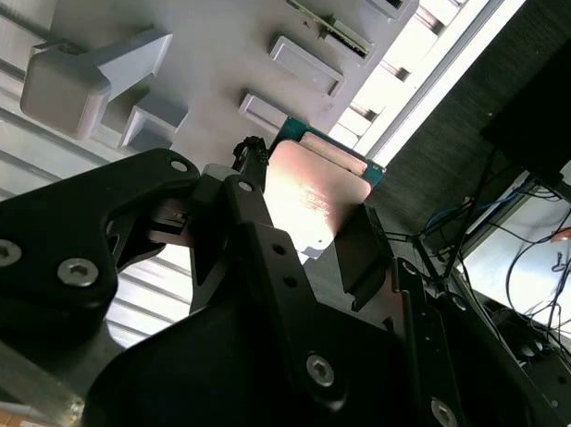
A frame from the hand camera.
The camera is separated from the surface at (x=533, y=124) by 101 centimetres.
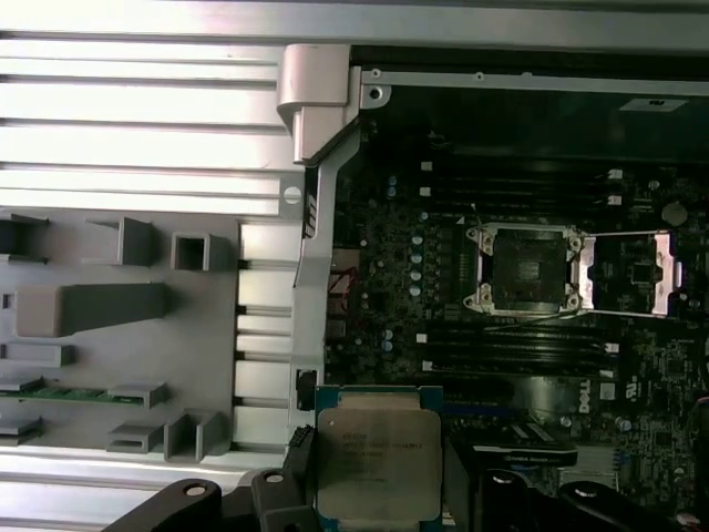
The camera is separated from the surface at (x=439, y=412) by 16 centimetres.
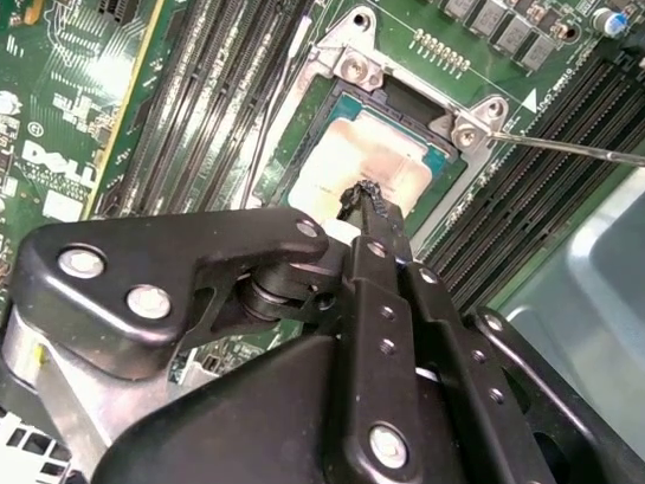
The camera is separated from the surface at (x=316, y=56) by 16 centimetres.
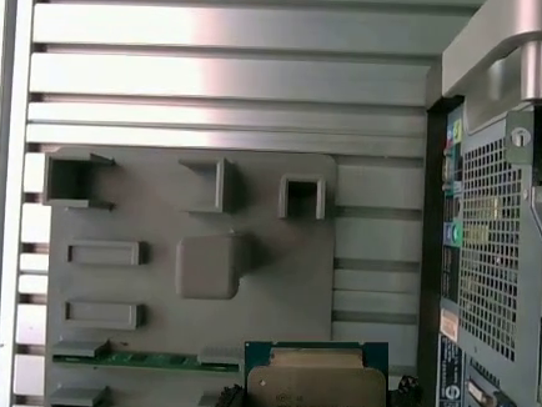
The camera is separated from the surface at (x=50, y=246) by 38 centimetres.
